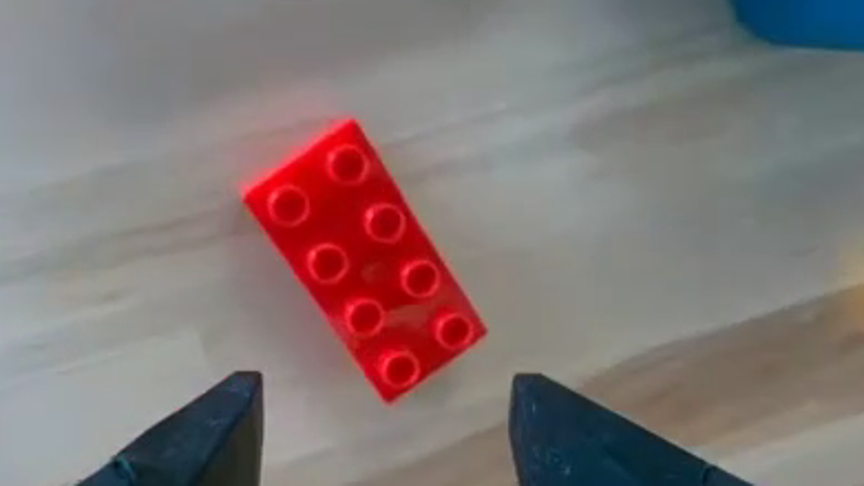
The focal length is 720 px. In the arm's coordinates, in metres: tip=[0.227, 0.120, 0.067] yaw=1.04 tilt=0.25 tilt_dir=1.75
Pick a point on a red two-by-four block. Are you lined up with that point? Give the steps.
Red two-by-four block: pixel (363, 259)
Spot straight below the gripper: (326, 313)
Error right in the image ≈ 0.009 m
Error up in the image ≈ 0.013 m
Image right, in the arm's axes = (cos(yaw), sin(yaw)) = (cos(1.04), sin(1.04)) = (0.506, 0.862)
Image up, in the arm's axes = (-sin(yaw), cos(yaw)) = (-0.862, 0.506)
Move = error right × image right + error up × image up = 0.009 × (0.506, 0.862) + 0.013 × (-0.862, 0.506) = (-0.007, 0.014) m
Goal = tip + move = (0.227, 0.120) + (-0.007, 0.014) = (0.220, 0.134) m
Length of the move = √((-0.007)² + 0.014²) = 0.016 m
Lined up (within 0.02 m)? 0.016 < 0.02, so yes
